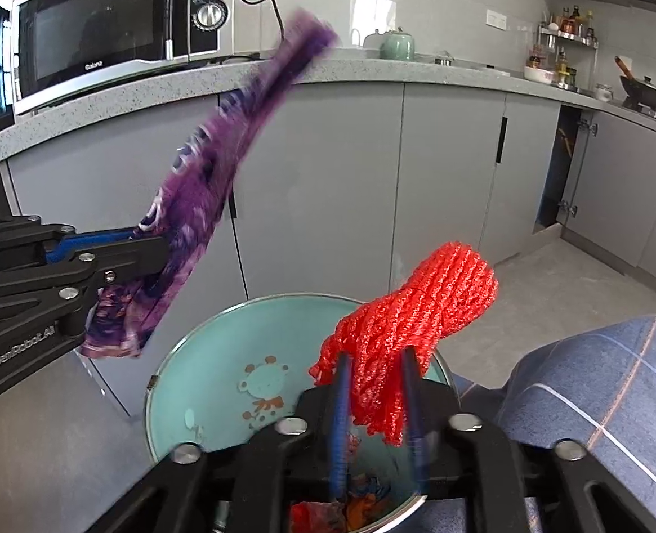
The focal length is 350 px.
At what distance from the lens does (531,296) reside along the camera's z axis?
120.7 cm

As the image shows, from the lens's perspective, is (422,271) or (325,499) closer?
(325,499)

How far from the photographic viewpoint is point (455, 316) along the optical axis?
14.4 cm

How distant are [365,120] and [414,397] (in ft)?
2.25

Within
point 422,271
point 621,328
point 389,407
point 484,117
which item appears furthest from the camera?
point 484,117

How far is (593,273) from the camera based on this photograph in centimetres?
130.7

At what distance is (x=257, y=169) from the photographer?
2.052 feet

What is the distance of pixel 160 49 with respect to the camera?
0.51m

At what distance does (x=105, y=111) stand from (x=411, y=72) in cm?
59.3

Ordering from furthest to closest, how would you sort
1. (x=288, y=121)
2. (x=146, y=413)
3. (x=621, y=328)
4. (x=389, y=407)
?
1. (x=288, y=121)
2. (x=621, y=328)
3. (x=146, y=413)
4. (x=389, y=407)

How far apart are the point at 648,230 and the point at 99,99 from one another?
196.8 centimetres

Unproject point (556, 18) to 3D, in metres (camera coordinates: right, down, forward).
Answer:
(1.330, -1.550, 1.369)

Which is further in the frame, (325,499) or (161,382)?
(161,382)

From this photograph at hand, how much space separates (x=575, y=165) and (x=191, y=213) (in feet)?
6.06

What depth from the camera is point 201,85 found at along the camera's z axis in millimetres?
476

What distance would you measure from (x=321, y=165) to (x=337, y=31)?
2.521 ft

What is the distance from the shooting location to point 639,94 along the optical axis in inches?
40.33

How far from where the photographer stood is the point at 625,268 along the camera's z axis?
1.26 m

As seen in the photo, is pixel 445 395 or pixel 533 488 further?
pixel 445 395

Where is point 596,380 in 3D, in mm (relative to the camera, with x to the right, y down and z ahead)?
(192, 84, 187)

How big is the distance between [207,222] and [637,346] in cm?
33.6

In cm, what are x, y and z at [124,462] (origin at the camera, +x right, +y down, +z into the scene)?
(-54.6, 49.4, 68.2)

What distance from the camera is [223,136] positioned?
0.446ft
